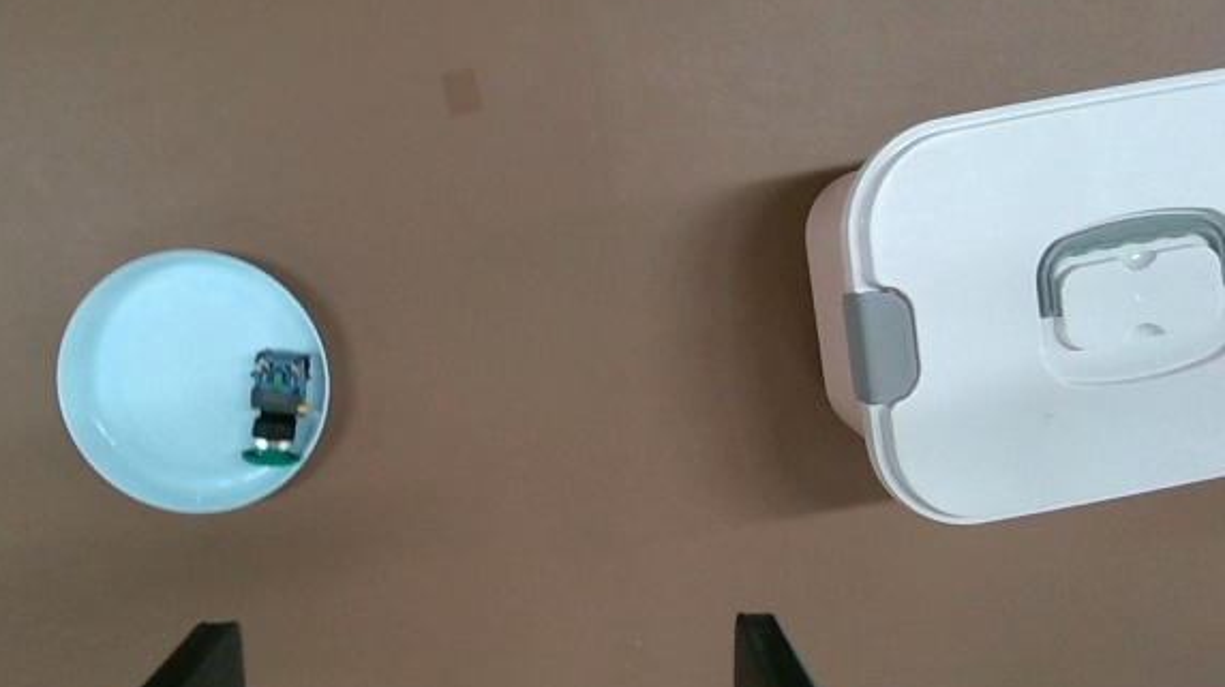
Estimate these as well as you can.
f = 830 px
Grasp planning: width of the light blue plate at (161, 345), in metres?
0.187 m.
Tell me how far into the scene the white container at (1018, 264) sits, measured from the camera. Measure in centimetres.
46.8 cm.
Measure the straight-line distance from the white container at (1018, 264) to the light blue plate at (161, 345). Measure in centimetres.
55.6 cm.
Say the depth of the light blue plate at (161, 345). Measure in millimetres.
587 mm.
